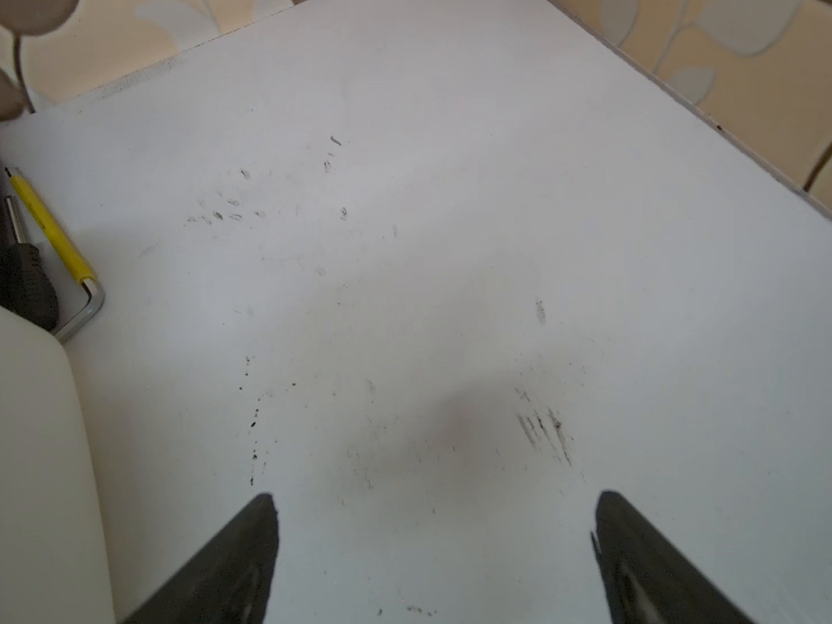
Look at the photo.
- What is the projected distance from the fingertips to the yellow-handled hex key along the approach direction? No need to be exact.
- 18 centimetres
- Give me the side offset to the yellow-handled hex key, measured from the fingertips. No need to be exact.
- 25 centimetres left
